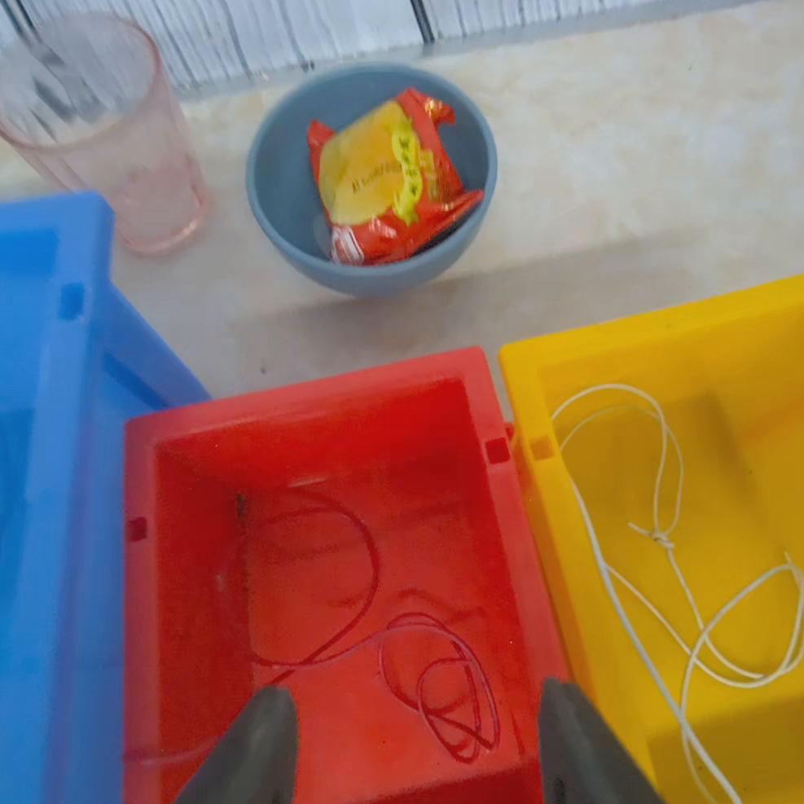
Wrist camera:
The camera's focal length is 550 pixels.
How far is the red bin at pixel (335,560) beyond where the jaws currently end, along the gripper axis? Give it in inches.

About 4.3 inches, forward only.

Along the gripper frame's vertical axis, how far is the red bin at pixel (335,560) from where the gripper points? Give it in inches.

Move 3.0 inches down.

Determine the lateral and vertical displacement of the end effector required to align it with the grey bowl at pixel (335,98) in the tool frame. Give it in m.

You'd move 0.045 meters left and 0.084 meters up.

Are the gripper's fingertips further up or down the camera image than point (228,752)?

In the camera image, the gripper's fingertips appear further up.

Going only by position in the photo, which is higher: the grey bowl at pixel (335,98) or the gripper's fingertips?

In the photo, the grey bowl at pixel (335,98) appears higher than the gripper's fingertips.

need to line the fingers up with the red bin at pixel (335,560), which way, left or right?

Left, I think.

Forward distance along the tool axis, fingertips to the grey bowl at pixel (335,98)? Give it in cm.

I'd say 24.4 centimeters.

